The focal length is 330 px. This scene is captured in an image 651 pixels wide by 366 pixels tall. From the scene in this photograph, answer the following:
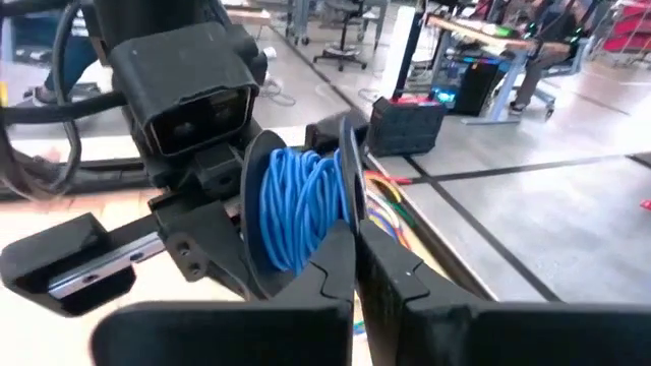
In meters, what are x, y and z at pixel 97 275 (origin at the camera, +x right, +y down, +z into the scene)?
(-0.106, 0.044, 0.151)

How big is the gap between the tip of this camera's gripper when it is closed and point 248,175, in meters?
0.043

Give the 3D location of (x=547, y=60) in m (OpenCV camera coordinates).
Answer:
(1.974, -1.053, 2.862)

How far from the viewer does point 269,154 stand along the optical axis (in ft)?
0.416

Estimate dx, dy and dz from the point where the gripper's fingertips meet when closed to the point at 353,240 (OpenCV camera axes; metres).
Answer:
(-0.003, -0.003, -0.024)

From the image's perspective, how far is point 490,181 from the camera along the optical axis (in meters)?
2.197

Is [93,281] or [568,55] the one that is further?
[568,55]

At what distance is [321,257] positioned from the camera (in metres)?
0.075

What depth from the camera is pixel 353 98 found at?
3221 millimetres

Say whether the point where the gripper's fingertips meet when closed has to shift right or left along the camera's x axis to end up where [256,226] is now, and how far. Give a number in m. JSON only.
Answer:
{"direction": "left", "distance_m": 0.035}

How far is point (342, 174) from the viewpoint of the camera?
0.112 meters

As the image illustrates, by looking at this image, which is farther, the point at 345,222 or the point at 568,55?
the point at 568,55

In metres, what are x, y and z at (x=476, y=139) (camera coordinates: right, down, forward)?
(1.268, -0.333, 2.719)

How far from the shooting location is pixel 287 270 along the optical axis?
12.7cm

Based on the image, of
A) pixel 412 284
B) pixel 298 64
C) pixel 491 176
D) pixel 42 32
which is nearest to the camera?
pixel 412 284

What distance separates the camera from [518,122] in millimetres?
3138

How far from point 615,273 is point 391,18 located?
428.5 centimetres

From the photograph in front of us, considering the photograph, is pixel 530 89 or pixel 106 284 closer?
pixel 106 284

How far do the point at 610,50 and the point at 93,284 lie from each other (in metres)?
6.663

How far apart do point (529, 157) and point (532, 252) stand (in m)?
1.179

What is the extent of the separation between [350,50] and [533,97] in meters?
2.247

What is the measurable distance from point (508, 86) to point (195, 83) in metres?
3.322

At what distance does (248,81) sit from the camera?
0.146 meters

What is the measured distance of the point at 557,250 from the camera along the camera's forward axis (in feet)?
5.591

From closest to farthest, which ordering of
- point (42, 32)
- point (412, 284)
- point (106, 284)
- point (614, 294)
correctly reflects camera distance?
point (412, 284), point (106, 284), point (614, 294), point (42, 32)

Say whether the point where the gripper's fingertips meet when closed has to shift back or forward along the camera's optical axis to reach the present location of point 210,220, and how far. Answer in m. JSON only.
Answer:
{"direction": "forward", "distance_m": 0.051}

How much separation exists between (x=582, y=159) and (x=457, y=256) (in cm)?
288.0
